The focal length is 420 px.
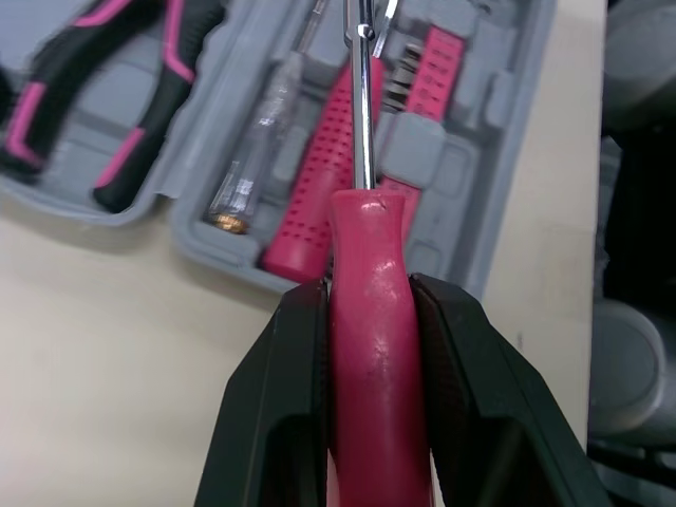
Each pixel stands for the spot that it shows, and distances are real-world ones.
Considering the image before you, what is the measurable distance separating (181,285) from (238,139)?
2.37 inches

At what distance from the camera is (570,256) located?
170 mm

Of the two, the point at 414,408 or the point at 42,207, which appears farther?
the point at 42,207

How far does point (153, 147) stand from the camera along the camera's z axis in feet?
0.525

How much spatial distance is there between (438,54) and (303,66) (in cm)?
5.7

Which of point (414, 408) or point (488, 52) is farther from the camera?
point (488, 52)

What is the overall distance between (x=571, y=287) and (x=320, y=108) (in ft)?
0.412

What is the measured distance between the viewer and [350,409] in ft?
0.240

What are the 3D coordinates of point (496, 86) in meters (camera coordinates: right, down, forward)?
(0.067, -0.070, 0.173)

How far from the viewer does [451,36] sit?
7.00 inches

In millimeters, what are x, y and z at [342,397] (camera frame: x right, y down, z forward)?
(1, 26, 74)

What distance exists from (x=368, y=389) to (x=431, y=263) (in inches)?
3.62

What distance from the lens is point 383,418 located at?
71 millimetres

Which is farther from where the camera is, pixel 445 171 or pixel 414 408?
pixel 445 171

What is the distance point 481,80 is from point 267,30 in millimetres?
92

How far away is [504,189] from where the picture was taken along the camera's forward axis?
0.535ft

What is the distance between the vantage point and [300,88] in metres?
0.166

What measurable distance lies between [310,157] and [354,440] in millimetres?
114

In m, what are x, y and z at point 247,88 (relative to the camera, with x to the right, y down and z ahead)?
(-0.036, -0.066, 0.166)

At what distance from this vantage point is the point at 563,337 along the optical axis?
16.4 centimetres

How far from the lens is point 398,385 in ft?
0.240
